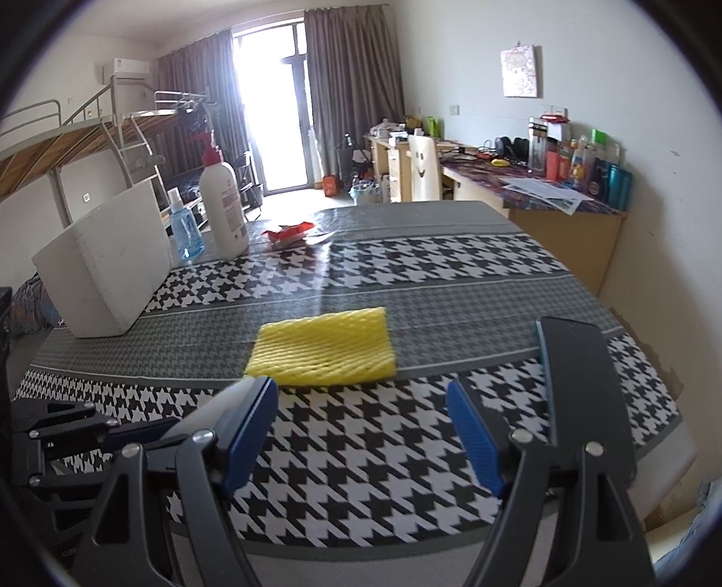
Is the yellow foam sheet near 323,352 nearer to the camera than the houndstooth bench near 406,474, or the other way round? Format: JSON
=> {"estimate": "houndstooth bench"}
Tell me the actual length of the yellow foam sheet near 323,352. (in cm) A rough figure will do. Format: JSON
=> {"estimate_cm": 11}
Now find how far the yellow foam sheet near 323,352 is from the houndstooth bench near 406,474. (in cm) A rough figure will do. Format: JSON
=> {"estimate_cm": 10}
